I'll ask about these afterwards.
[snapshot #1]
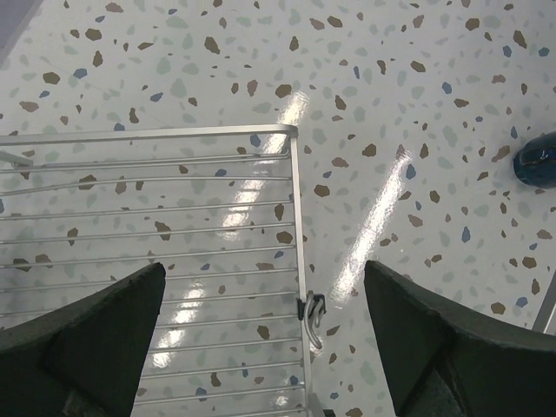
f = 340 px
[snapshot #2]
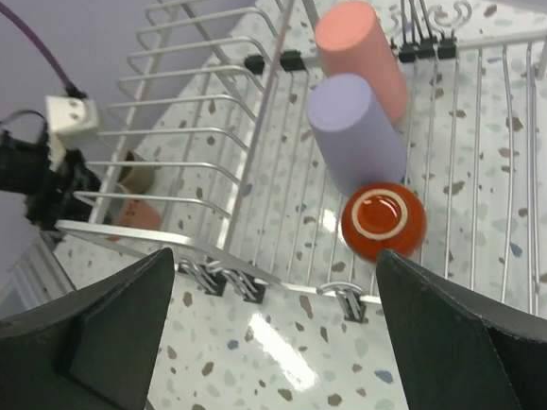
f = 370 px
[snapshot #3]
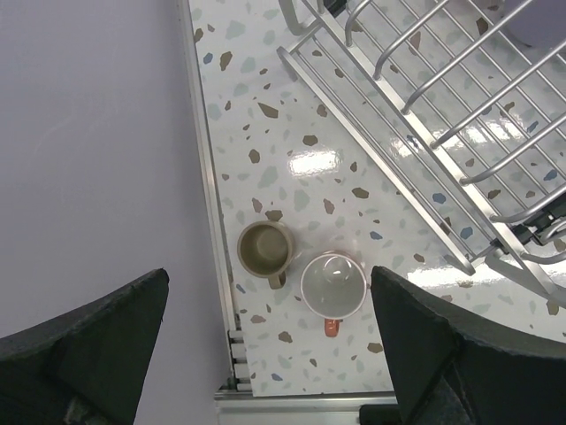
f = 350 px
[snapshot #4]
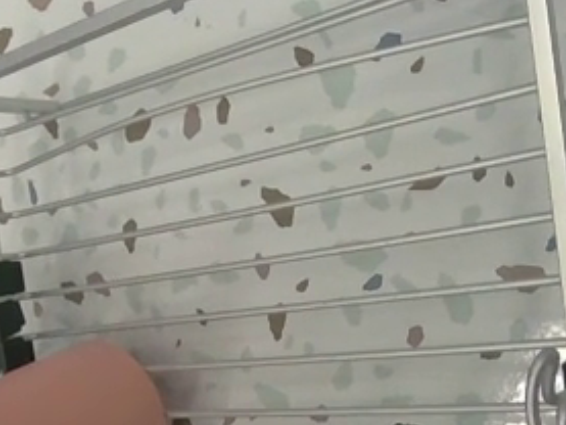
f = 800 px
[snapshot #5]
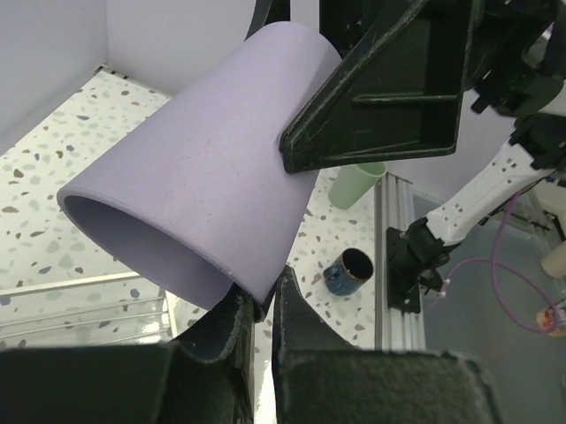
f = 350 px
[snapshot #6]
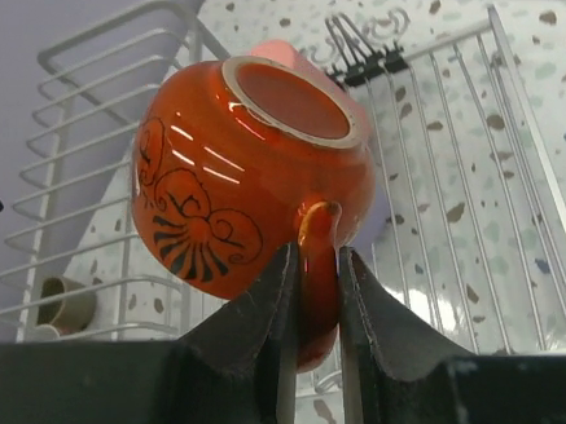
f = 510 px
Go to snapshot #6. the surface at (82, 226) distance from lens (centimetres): 76
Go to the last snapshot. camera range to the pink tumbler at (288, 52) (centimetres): 42
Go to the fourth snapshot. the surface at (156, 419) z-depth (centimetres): 39
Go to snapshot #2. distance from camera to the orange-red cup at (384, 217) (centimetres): 34
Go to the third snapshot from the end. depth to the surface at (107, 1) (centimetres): 47
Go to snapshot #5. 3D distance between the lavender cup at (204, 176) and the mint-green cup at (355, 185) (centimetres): 64
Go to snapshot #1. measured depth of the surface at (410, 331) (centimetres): 10
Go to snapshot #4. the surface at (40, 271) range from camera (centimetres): 50
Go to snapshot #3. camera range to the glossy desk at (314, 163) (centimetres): 44
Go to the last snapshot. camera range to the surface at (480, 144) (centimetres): 49
